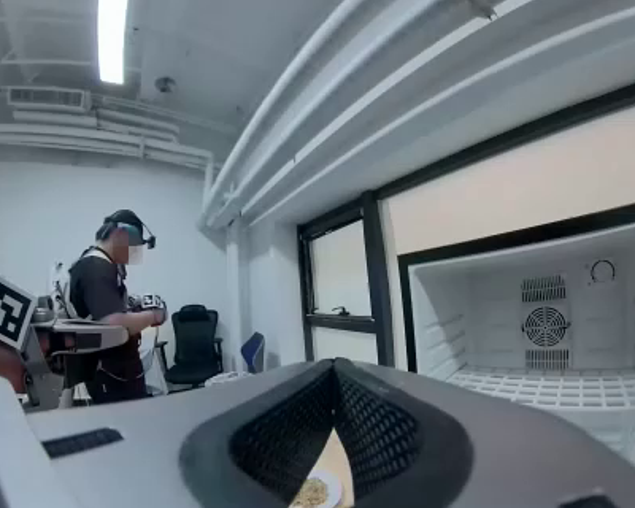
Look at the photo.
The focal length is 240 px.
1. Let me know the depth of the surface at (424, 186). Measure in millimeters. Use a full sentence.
The surface at (424, 186) appears at a camera distance of 1263 millimeters.
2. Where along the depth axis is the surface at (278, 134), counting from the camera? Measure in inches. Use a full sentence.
Looking through the camera, the surface at (278, 134) is about 49.9 inches away.
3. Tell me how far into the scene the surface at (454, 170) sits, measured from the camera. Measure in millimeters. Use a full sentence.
In camera coordinates, the surface at (454, 170) has a depth of 1105 millimeters.
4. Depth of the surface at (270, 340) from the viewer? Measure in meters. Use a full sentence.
In this image, the depth of the surface at (270, 340) is roughly 2.117 meters.
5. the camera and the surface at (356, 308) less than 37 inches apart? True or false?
False.
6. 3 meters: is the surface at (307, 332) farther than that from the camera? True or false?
False.
